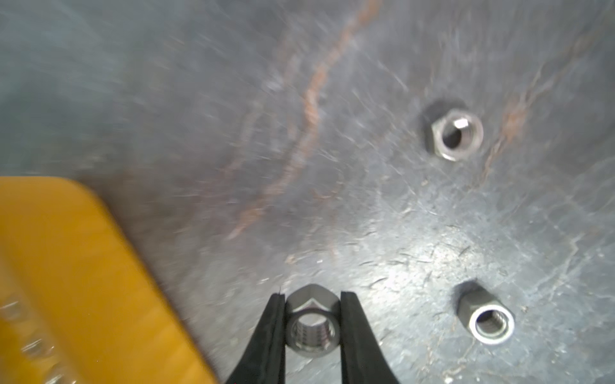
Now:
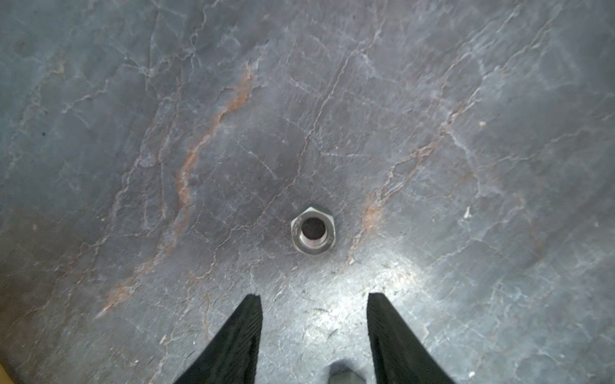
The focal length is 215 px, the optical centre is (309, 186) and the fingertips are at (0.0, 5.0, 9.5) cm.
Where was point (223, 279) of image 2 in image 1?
[349, 198]
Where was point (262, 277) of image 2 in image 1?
[390, 194]
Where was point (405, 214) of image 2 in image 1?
[554, 117]
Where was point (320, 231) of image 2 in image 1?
[455, 141]
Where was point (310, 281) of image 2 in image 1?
[441, 196]
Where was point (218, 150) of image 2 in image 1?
[347, 66]
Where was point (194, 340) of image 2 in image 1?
[320, 259]
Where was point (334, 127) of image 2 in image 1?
[473, 27]
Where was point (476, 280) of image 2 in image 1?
out of view
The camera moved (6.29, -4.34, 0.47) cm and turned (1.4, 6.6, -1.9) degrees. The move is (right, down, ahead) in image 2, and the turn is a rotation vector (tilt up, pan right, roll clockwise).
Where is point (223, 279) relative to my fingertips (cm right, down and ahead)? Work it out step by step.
In image 1: (349, 198)
Lens distortion: small
Without the rotation = (349, 198) rotated by (-1.4, -6.6, 1.9) degrees = (323, 204)
Parallax in x = 323 - 223 = 100 px
Pixels from centre = 323 - 309 = 14 px
Depth = (focal length · move right - pixels from centre · move ahead) / parallax = (215 · 6.29 - 14 · 0.47) / 100 = (1352.35 - 6.58) / 100 = 1345.77 / 100 = 13.5 cm
Right of the camera ≈ -5.4 cm
Down from the camera ≈ 5.5 cm
Offset = (right, down, depth) - fingertips = (-5.4, 5.5, 13.5) - (0.0, 5.0, 9.5) = (-5.4, 0.5, 4.0) cm
Between the fingers? no
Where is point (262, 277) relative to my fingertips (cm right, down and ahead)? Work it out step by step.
In image 1: (390, 194)
Lens distortion: small
Without the rotation = (390, 194) rotated by (-1.4, -6.6, 1.9) degrees = (362, 201)
Parallax in x = 362 - 262 = 100 px
Pixels from centre = 362 - 309 = 53 px
Depth = (focal length · move right - pixels from centre · move ahead) / parallax = (215 · 6.29 - 53 · 0.47) / 100 = (1352.35 - 24.91) / 100 = 1327.44 / 100 = 13.3 cm
Right of the camera ≈ -2.9 cm
Down from the camera ≈ 5.3 cm
Offset = (right, down, depth) - fingertips = (-2.9, 5.3, 13.3) - (0.0, 5.0, 9.5) = (-2.9, 0.3, 3.8) cm
Between the fingers? no
